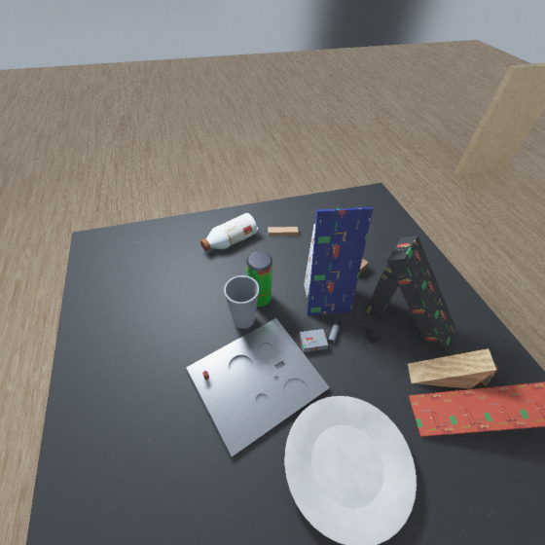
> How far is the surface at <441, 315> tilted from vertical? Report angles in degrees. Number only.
40
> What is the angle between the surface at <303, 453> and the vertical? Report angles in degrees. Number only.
69
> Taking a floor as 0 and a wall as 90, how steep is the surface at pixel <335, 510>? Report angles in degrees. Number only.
21
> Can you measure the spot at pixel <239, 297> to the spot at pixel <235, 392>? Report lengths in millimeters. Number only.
194
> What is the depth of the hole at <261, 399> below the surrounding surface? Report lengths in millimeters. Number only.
4
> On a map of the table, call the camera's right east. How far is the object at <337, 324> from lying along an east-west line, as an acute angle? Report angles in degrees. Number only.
67
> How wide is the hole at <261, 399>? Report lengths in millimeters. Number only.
24
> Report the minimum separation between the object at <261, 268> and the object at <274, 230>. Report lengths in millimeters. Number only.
184
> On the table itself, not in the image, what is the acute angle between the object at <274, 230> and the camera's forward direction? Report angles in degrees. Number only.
85
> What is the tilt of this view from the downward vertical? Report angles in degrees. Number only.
40
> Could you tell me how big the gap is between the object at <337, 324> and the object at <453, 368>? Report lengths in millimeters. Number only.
151
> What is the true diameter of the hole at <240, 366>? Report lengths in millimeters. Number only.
48
